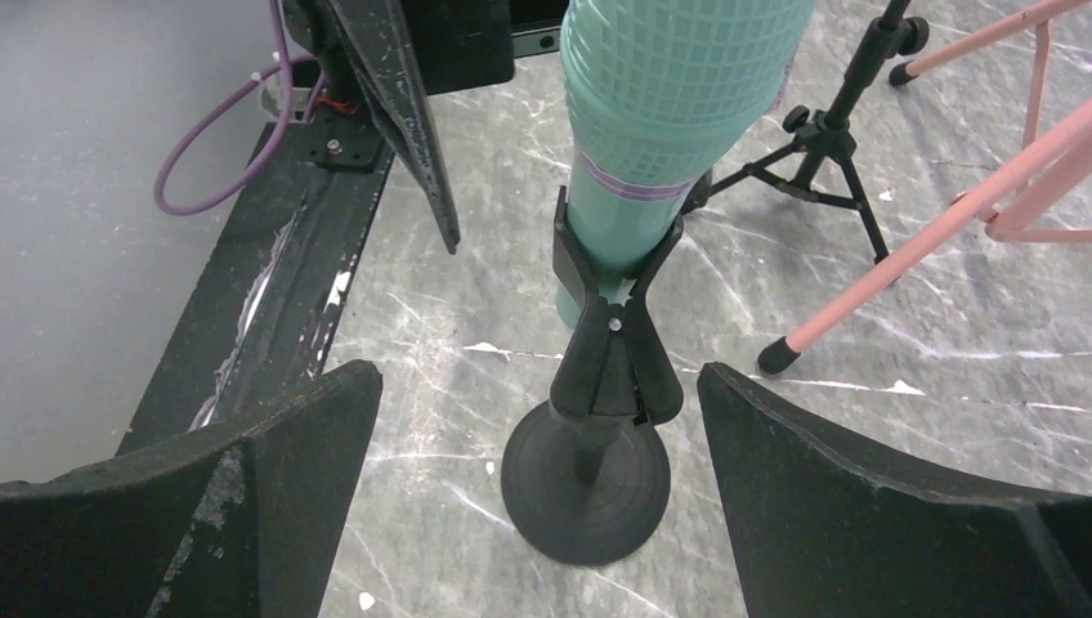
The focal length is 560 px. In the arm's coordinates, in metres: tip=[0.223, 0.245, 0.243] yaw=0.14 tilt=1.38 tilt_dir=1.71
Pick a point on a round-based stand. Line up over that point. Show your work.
Round-based stand: at (585, 522)
Going straight down, the gripper lands at: (549, 515)
Error right in the image ~ 0.023 m
Error up in the image ~ -0.004 m
Image right, in the arm's axes = (cos(yaw), sin(yaw)) = (cos(0.14), sin(0.14)) = (0.990, 0.140)
Image up, in the arm's axes = (-sin(yaw), cos(yaw)) = (-0.140, 0.990)
Move = error right * image right + error up * image up = 0.023 * (0.990, 0.140) + (-0.004) * (-0.140, 0.990) = (0.023, -0.001) m
Target = tip + move = (0.223, 0.245) + (0.023, -0.001) = (0.246, 0.244) m
Distance to move = sqrt(0.023**2 + (-0.001)**2) = 0.023 m
Lined up before the move (within 0.02 m)? 0.023 >= 0.02, so no
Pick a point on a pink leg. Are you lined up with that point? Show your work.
Pink leg: at (783, 353)
Going straight down, the gripper lands at: (549, 515)
Error right in the image ~ 0.162 m
Error up in the image ~ 0.102 m
Image right, in the arm's axes = (cos(yaw), sin(yaw)) = (cos(0.14), sin(0.14)) = (0.990, 0.140)
Image up, in the arm's axes = (-sin(yaw), cos(yaw)) = (-0.140, 0.990)
Move = error right * image right + error up * image up = 0.162 * (0.990, 0.140) + 0.102 * (-0.140, 0.990) = (0.146, 0.124) m
Target = tip + move = (0.223, 0.245) + (0.146, 0.124) = (0.369, 0.369) m
Distance to move = sqrt(0.146**2 + 0.124**2) = 0.192 m
Lined up (within 0.02 m)? 0.192 >= 0.02, so no
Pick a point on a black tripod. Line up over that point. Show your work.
Black tripod: at (896, 35)
Going straight down, the gripper lands at: (549, 515)
Error right in the image ~ 0.207 m
Error up in the image ~ 0.241 m
Image right, in the arm's axes = (cos(yaw), sin(yaw)) = (cos(0.14), sin(0.14)) = (0.990, 0.140)
Image up, in the arm's axes = (-sin(yaw), cos(yaw)) = (-0.140, 0.990)
Move = error right * image right + error up * image up = 0.207 * (0.990, 0.140) + 0.241 * (-0.140, 0.990) = (0.171, 0.268) m
Target = tip + move = (0.223, 0.245) + (0.171, 0.268) = (0.394, 0.513) m
Distance to move = sqrt(0.171**2 + 0.268**2) = 0.318 m
Lined up before the move (within 0.02 m)? 0.318 >= 0.02, so no
